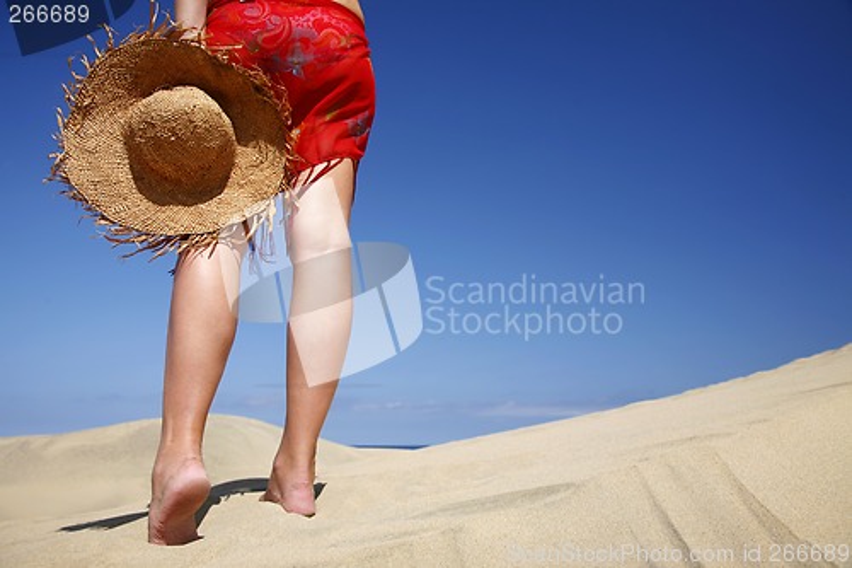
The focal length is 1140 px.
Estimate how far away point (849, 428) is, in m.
1.788
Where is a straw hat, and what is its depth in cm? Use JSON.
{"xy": [171, 144], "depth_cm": 190.7}
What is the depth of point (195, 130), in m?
1.897
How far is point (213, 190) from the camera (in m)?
1.970
